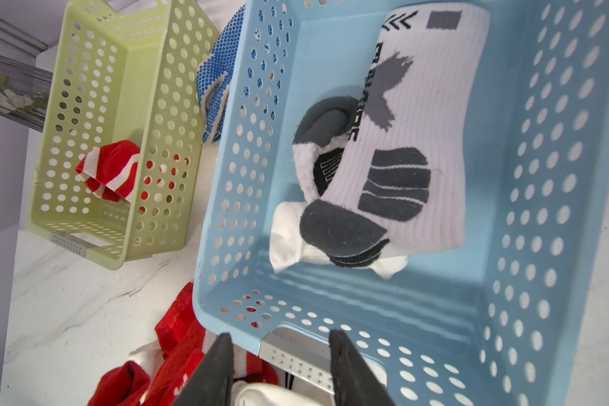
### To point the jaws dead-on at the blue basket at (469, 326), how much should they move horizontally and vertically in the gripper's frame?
14.5cm right, then 7.0cm down

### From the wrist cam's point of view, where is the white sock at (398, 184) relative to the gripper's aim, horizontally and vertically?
8.1cm right, then 2.8cm up

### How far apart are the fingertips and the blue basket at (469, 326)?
17.3cm

